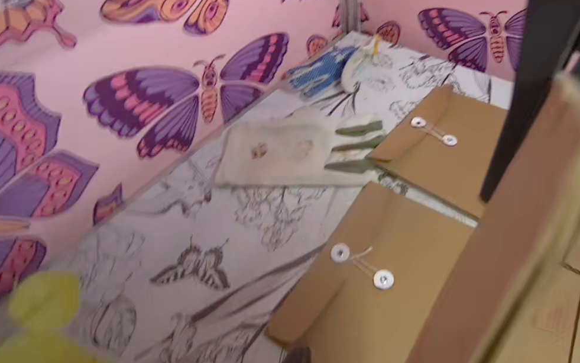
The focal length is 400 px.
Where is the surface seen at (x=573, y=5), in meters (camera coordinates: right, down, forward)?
(0.088, -0.051, 0.105)

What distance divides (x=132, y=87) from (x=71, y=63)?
80mm

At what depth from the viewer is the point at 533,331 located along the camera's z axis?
0.405m

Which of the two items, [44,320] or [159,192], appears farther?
[159,192]

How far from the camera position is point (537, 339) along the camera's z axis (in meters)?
0.400

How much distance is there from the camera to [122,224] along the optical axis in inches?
23.81

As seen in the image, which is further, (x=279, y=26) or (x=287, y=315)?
(x=279, y=26)

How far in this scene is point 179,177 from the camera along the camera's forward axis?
0.649 metres

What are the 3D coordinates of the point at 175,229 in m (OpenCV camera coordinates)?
(-0.142, 0.056, 0.585)

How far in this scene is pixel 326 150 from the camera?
0.633 metres

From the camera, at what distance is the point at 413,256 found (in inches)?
19.36

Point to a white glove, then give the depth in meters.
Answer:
(287,148), 0.651 meters

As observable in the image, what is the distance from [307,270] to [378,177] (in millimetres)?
172

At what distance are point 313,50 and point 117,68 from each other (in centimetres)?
42.2

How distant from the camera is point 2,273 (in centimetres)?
57.1

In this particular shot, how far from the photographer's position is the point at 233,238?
1.834ft

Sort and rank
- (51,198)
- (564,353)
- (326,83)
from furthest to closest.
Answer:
(326,83) → (51,198) → (564,353)

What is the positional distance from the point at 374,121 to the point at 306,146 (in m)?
0.123

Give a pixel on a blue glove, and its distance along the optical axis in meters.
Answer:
(324, 77), 0.767 meters
